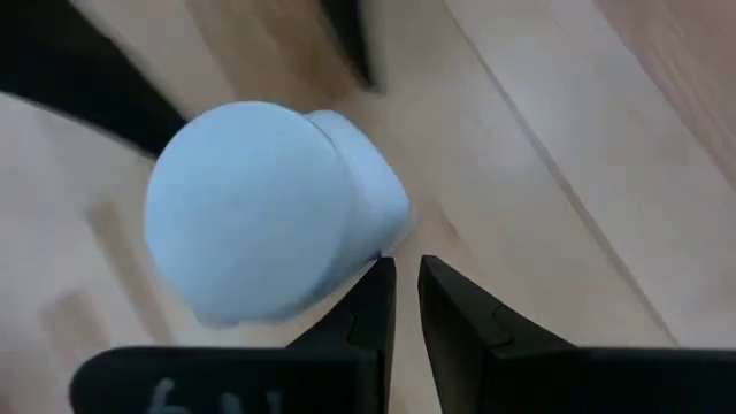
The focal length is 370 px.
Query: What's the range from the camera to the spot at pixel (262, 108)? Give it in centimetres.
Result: 6.9 cm.
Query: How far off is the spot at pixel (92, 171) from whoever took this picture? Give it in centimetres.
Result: 16.8 cm.
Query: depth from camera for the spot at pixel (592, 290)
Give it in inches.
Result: 5.2 in.
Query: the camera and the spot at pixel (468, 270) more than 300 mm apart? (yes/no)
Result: No.
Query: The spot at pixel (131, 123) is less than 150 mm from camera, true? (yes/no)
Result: Yes.
